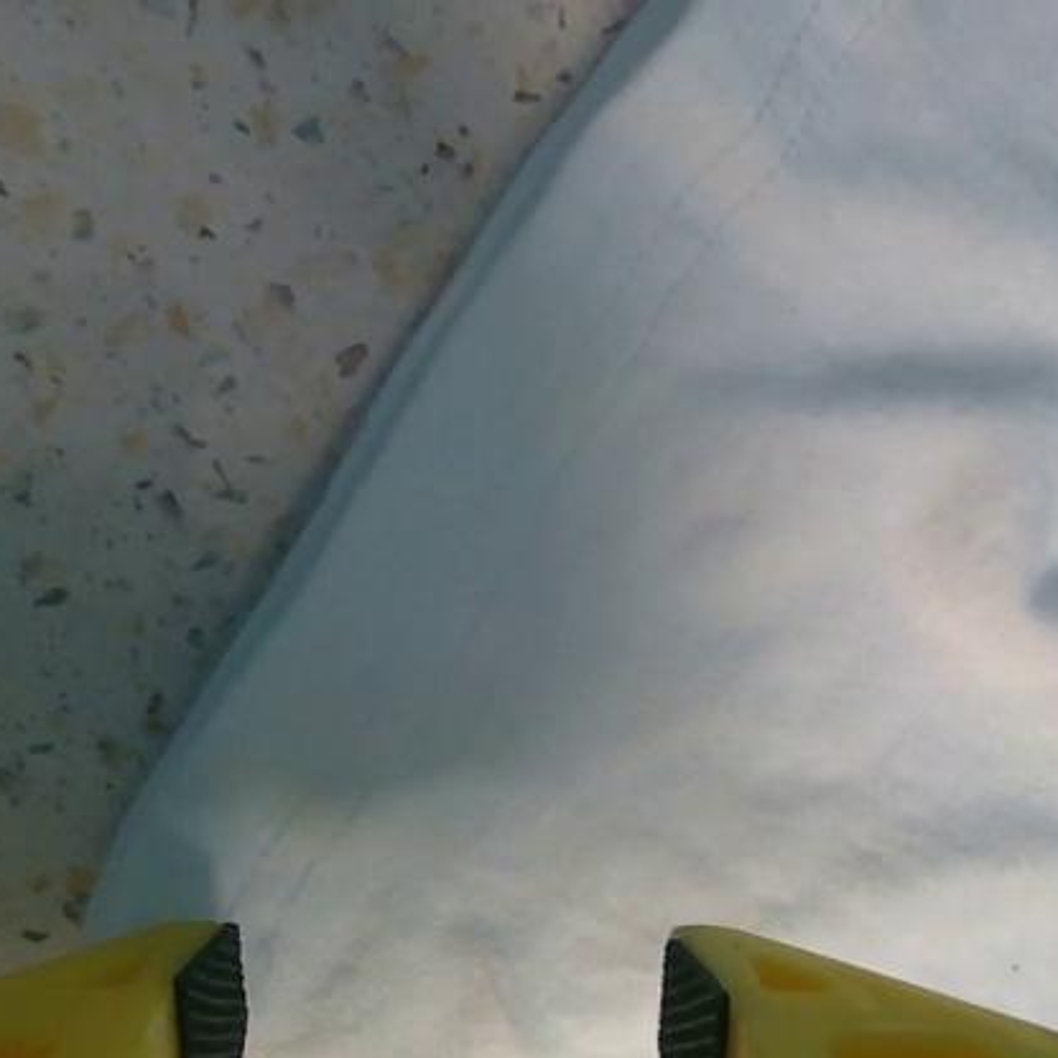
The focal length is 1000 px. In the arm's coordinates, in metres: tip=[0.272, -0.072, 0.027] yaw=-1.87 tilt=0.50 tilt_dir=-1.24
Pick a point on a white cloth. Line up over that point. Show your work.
White cloth: pixel (771, 567)
Where the gripper would land: (384, 895)
Offset right in the picture ≈ 0.049 m
Offset up in the picture ≈ 0.034 m
Picture right, in the arm's axes = (cos(yaw), sin(yaw)) = (cos(-1.87), sin(-1.87)) = (-0.295, -0.956)
Picture up, in the arm's axes = (-sin(yaw), cos(yaw)) = (0.956, -0.295)
Move = offset right * picture right + offset up * picture up = 0.049 * (-0.295, -0.956) + 0.034 * (0.956, -0.295) = (0.018, -0.057) m
Goal = tip + move = (0.272, -0.072) + (0.018, -0.057) = (0.290, -0.129) m
Distance to move = sqrt(0.018^2 + (-0.057)^2) = 0.060 m
Lined up before moving (within 0.02 m)? 0.060 >= 0.02, so no
